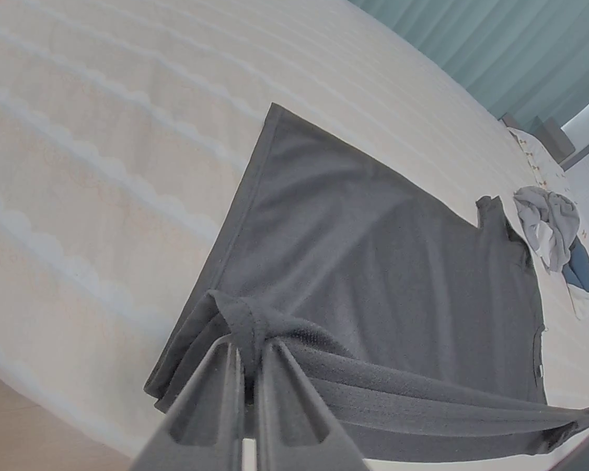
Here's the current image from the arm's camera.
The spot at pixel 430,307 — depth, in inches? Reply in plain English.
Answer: The distance between the lens and the spot at pixel 430,307 is 11.0 in.
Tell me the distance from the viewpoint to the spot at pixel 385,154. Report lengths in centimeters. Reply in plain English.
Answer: The distance between the lens and the spot at pixel 385,154 is 37.7 cm.
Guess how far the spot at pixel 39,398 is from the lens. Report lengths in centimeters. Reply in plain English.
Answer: Along the camera's viewing axis, the spot at pixel 39,398 is 10.1 cm out.
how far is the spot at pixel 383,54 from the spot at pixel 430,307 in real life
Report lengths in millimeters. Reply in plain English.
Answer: In the real scene, the spot at pixel 430,307 and the spot at pixel 383,54 are separated by 710 mm, point to point.
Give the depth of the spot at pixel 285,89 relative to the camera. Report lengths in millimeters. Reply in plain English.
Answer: The spot at pixel 285,89 appears at a camera distance of 333 mm.
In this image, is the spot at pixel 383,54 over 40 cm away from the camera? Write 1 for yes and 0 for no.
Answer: 1
